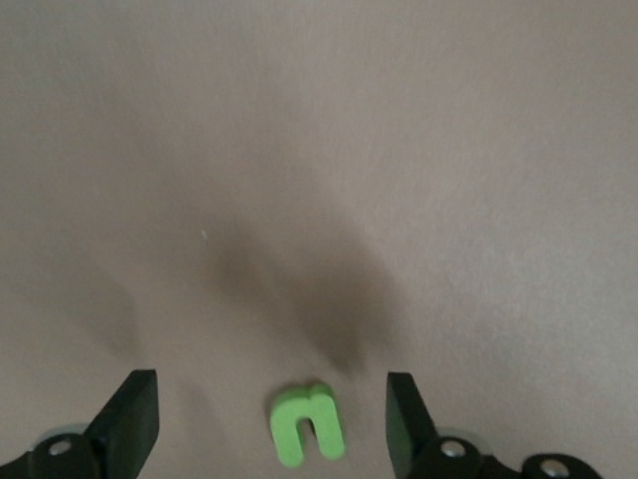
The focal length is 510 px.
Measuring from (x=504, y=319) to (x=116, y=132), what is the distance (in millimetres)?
143

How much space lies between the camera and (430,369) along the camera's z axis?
178 millimetres

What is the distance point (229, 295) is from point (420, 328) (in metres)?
0.065

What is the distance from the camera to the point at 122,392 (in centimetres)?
13.9

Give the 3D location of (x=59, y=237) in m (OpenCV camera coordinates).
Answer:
(-0.087, -0.001, 0.167)

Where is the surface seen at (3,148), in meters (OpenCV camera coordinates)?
(-0.104, -0.030, 0.162)

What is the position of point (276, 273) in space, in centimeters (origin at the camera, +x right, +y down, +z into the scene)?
(-1.4, 1.1, 17.1)

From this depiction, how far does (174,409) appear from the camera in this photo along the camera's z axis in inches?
7.03

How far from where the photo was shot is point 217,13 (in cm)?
15.6

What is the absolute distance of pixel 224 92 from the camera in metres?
0.160

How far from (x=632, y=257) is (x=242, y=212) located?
5.13 inches

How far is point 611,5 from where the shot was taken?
158mm

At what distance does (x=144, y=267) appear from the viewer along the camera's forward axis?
17.0 cm

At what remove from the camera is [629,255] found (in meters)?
0.172

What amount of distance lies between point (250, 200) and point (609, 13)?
0.128 meters

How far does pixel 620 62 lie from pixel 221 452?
0.186 meters

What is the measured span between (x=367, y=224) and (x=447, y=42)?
6.3 cm

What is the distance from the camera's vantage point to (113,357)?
0.574 feet
